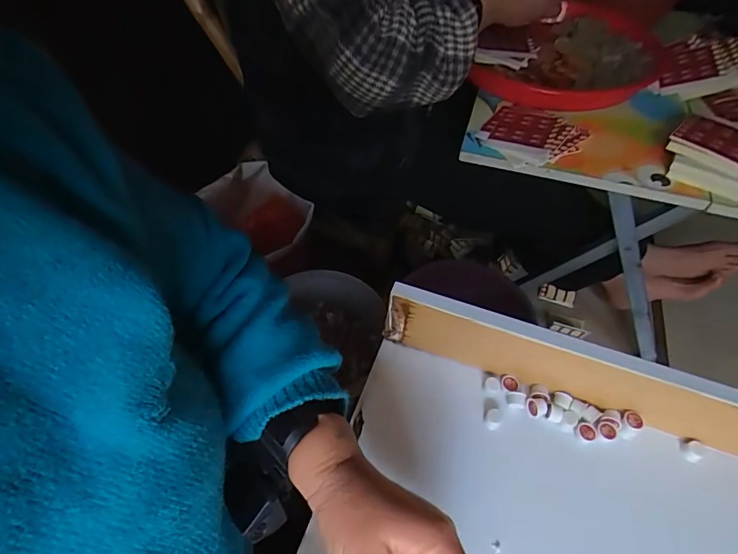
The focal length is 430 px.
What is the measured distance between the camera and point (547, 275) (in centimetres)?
84.7

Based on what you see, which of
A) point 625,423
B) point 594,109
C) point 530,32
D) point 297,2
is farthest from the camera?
point 530,32

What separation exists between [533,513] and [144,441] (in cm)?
34.8

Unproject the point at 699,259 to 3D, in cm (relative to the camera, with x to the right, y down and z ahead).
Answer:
(68.4, -3.5, 89.1)

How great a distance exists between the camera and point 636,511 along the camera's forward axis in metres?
0.372

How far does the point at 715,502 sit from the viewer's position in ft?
1.190

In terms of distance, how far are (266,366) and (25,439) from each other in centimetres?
14.0

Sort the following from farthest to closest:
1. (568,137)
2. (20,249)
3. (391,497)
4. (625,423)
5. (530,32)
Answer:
(530,32) > (568,137) > (625,423) > (391,497) > (20,249)

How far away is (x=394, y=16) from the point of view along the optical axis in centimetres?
49.5

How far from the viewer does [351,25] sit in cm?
49.4

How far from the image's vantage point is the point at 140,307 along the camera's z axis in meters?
0.189

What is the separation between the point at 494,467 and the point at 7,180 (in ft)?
1.333

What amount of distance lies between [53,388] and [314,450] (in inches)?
5.86

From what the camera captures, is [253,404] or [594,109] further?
[594,109]

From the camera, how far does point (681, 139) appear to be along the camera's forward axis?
53.5 cm

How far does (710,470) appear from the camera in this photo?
37.1 centimetres

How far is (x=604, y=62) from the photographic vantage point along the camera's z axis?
68.7 cm

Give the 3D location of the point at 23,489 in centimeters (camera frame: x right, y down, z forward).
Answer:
(-12.6, 7.7, 15.7)

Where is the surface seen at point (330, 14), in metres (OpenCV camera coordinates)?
(-0.043, -0.293, 0.481)

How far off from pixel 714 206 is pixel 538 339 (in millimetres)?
329

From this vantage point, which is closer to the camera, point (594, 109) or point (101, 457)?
point (101, 457)

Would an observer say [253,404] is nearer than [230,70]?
Yes

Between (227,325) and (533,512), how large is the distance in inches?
12.60
